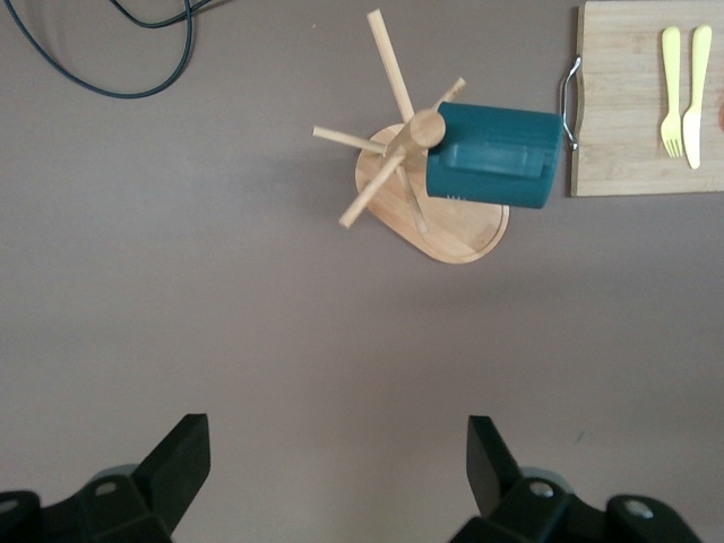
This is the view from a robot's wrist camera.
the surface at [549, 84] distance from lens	56.9 centimetres
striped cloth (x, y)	not in this picture
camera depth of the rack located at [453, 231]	58.7 centimetres
